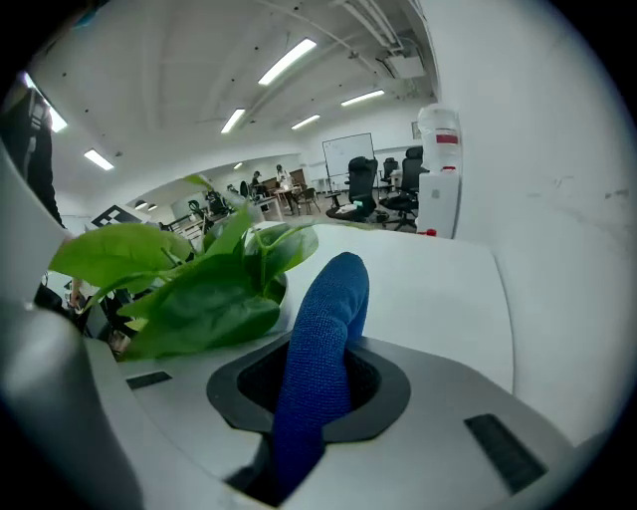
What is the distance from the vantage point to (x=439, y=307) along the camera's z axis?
0.552 ft

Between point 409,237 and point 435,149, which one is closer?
point 409,237

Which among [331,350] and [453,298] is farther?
[453,298]

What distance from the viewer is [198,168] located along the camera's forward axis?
11.762 ft

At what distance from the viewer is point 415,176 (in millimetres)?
1783

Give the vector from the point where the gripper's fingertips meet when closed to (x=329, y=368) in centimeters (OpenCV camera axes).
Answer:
(1.4, 0.1, -4.4)

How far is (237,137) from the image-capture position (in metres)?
3.98

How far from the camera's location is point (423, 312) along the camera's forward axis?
172 mm

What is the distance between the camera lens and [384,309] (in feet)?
0.65

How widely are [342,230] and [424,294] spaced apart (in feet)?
1.08

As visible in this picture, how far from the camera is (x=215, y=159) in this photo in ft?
12.57

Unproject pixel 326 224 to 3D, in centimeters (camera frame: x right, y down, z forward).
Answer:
(4.3, -11.4, 55.8)

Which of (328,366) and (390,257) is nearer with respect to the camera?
(328,366)

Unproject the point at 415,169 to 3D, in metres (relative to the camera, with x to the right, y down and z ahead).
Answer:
(1.426, -1.212, 1.747)

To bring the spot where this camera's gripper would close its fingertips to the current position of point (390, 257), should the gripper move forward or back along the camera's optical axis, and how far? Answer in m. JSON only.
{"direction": "forward", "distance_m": 0.194}

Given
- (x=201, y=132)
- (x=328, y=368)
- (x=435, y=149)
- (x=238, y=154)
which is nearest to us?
(x=328, y=368)

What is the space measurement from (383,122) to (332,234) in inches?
226.28

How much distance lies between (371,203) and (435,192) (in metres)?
0.94

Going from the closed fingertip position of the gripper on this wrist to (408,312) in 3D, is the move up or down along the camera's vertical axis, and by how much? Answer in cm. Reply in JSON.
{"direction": "down", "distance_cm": 2.5}

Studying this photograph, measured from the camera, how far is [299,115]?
162.76 inches

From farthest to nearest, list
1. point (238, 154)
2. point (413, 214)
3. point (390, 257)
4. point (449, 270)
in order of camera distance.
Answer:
point (238, 154) → point (413, 214) → point (390, 257) → point (449, 270)

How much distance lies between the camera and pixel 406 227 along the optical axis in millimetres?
2082

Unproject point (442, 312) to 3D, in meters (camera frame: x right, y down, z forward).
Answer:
(0.171, 0.077, 0.160)

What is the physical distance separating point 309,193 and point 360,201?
7.196 feet

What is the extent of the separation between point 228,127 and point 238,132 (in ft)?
4.29

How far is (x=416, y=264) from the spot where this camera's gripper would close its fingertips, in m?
0.26

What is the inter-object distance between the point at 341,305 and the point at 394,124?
19.699 ft
